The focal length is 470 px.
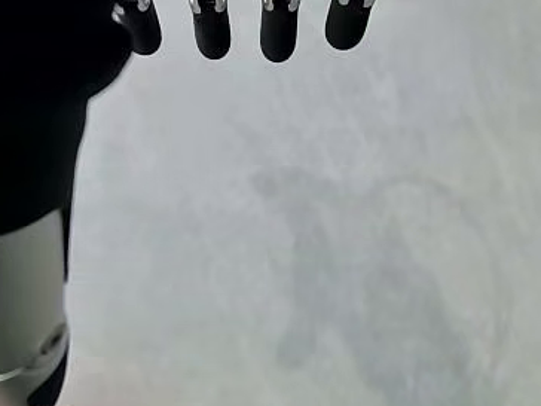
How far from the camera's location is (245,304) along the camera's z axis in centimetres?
31.1

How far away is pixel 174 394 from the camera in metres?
0.293

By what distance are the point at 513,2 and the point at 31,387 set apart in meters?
0.448

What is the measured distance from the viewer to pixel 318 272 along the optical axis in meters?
0.335

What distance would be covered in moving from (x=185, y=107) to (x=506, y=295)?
0.329m

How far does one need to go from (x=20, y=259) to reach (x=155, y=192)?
20.6cm

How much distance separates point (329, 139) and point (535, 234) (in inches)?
9.38

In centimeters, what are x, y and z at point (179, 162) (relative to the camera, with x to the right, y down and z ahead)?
(-5.5, -2.4, 27.8)

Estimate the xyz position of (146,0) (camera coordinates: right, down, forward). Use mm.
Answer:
(-36, -58, 130)

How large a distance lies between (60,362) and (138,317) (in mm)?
195

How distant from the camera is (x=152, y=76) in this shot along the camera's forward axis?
10.41 inches

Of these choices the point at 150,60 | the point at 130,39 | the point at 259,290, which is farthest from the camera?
the point at 259,290

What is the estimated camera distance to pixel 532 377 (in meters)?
0.461

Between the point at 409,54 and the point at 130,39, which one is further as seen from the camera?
the point at 409,54

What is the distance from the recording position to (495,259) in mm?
420

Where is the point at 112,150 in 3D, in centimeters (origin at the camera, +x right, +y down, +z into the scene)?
(-9.0, -2.9, 25.8)

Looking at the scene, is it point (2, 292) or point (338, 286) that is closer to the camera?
point (2, 292)

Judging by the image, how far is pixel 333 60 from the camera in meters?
0.322

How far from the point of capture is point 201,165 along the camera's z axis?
285 millimetres

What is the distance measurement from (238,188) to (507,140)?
25.4 centimetres

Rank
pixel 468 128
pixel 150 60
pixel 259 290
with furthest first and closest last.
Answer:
pixel 468 128 > pixel 259 290 > pixel 150 60

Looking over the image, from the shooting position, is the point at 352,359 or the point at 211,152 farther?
the point at 352,359

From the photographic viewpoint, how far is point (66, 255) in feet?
0.269
